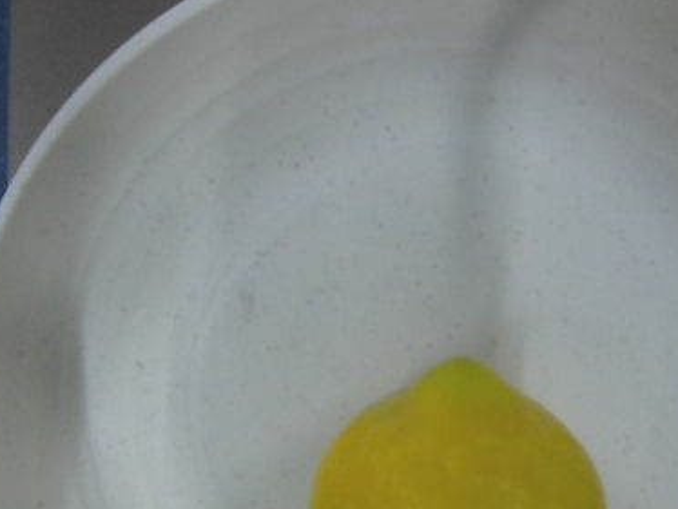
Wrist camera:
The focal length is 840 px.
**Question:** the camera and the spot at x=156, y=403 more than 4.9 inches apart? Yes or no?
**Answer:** Yes.

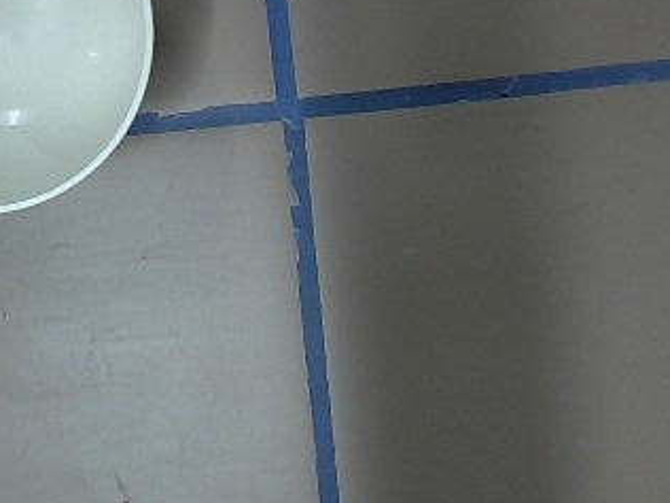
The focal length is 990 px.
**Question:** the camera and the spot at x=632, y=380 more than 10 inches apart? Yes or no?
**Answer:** Yes.

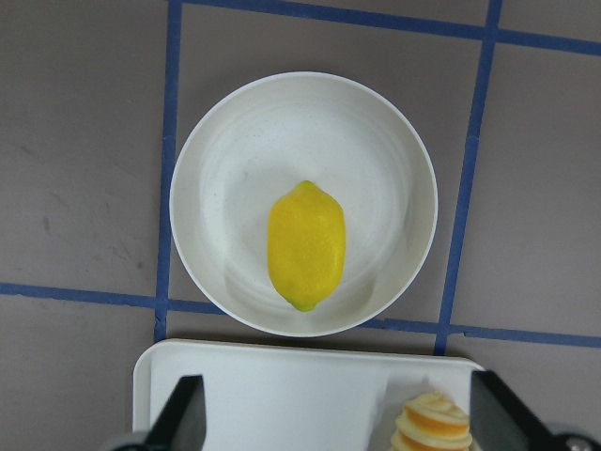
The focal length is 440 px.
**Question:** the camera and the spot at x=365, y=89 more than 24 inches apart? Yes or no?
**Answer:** No.

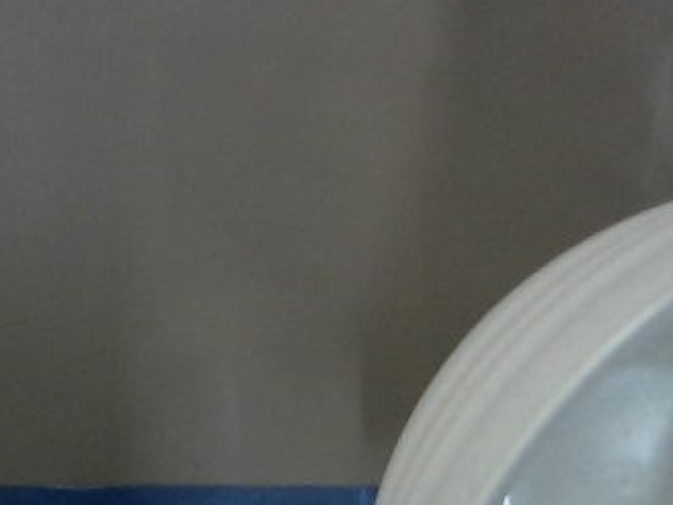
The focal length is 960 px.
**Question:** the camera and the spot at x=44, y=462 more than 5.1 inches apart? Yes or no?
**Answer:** Yes.

